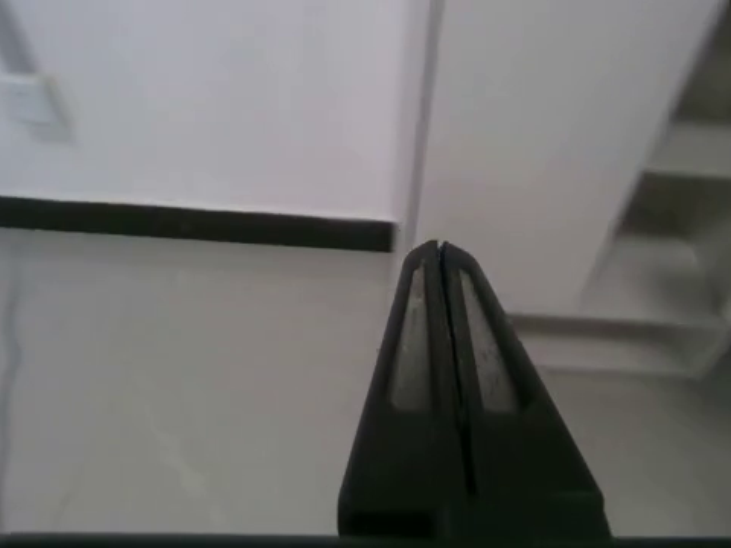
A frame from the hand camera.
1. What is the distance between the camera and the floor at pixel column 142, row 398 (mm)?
roughly 704 mm
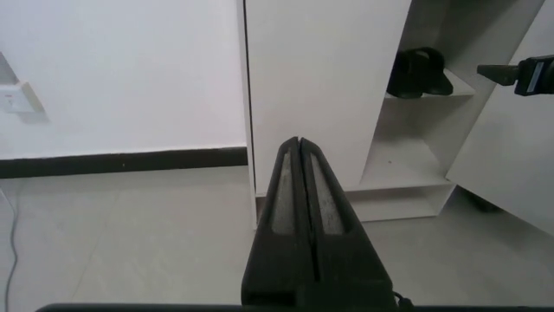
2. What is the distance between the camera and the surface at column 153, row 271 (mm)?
roughly 621 mm
